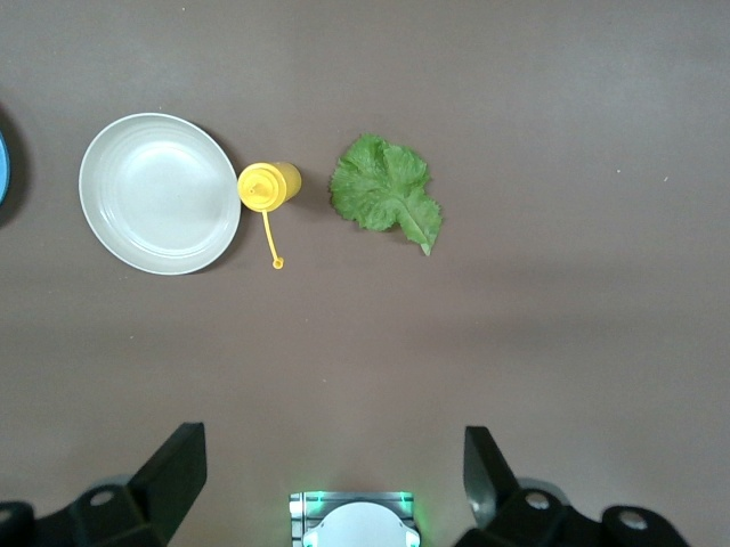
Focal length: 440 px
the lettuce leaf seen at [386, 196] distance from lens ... 56 centimeters.
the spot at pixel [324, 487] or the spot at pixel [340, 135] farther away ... The spot at pixel [324, 487].
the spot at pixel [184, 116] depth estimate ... 54 centimeters.
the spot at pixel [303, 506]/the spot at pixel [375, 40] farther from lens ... The spot at pixel [303, 506].
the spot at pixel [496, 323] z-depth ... 62 centimeters.
